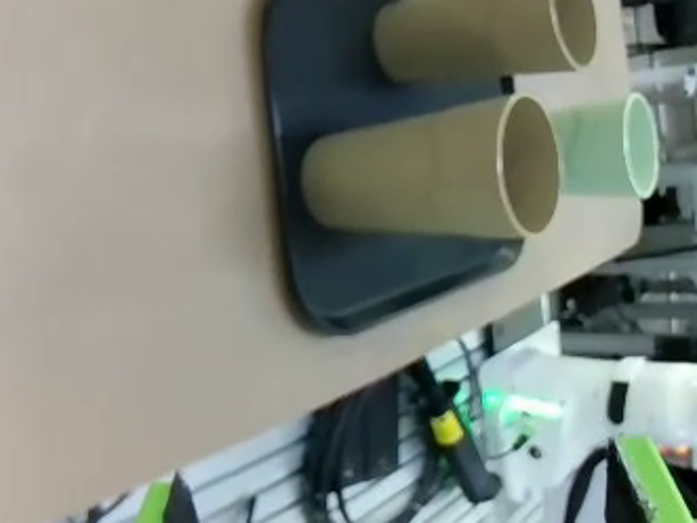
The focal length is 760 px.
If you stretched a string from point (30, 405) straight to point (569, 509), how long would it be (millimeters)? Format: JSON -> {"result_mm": 992}
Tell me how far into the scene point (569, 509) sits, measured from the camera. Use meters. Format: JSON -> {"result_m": 1.153}
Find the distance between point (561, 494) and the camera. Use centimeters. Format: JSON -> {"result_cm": 122.1}
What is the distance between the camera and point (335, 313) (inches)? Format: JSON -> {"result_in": 21.5}
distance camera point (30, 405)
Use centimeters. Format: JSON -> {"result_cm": 36.6}
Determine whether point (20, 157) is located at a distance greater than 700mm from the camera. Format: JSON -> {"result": false}
